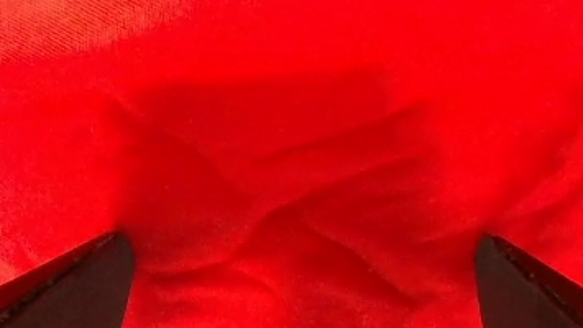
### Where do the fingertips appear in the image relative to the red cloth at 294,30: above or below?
below

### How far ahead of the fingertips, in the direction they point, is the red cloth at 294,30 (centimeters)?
1.5

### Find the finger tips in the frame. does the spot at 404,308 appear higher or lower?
lower

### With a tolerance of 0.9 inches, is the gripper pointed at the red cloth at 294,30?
no

